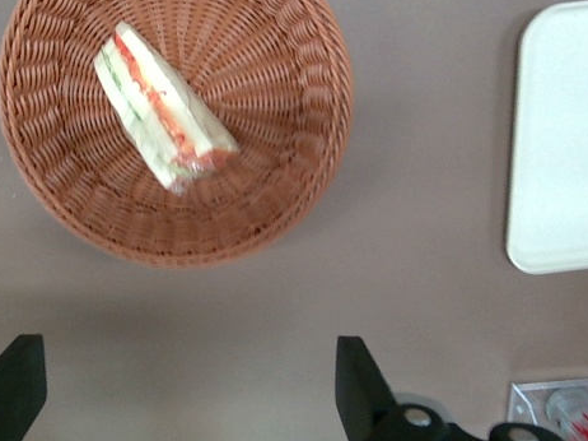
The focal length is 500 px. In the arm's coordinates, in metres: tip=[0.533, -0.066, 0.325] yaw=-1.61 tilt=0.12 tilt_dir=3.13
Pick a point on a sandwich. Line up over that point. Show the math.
Sandwich: pixel (163, 111)
Spot straight below the gripper: (215, 142)
Error right in the picture ≈ -0.035 m
Error up in the picture ≈ 0.046 m
Picture right, in the arm's axes = (cos(yaw), sin(yaw)) = (cos(-1.61), sin(-1.61)) = (-0.039, -0.999)
Picture up, in the arm's axes = (-sin(yaw), cos(yaw)) = (0.999, -0.039)
Move = error right × picture right + error up × picture up = -0.035 × (-0.039, -0.999) + 0.046 × (0.999, -0.039) = (0.047, 0.033) m
Goal = tip + move = (0.533, -0.066) + (0.047, 0.033) = (0.580, -0.033) m
Length of the move = √(0.047² + 0.033²) = 0.057 m
Lined up before moving (within 0.02 m)? 0.057 ≥ 0.02, so no
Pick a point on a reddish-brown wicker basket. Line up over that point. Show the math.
Reddish-brown wicker basket: pixel (50, 63)
Spot straight below the gripper: (215, 142)
Error right in the picture ≈ -0.140 m
Error up in the picture ≈ 0.079 m
Picture right, in the arm's axes = (cos(yaw), sin(yaw)) = (cos(-1.61), sin(-1.61)) = (-0.039, -0.999)
Picture up, in the arm's axes = (-sin(yaw), cos(yaw)) = (0.999, -0.039)
Move = error right × picture right + error up × picture up = -0.140 × (-0.039, -0.999) + 0.079 × (0.999, -0.039) = (0.084, 0.137) m
Goal = tip + move = (0.533, -0.066) + (0.084, 0.137) = (0.617, 0.071) m
Length of the move = √(0.084² + 0.137²) = 0.161 m
Lined up before moving (within 0.02 m)? 0.161 ≥ 0.02, so no
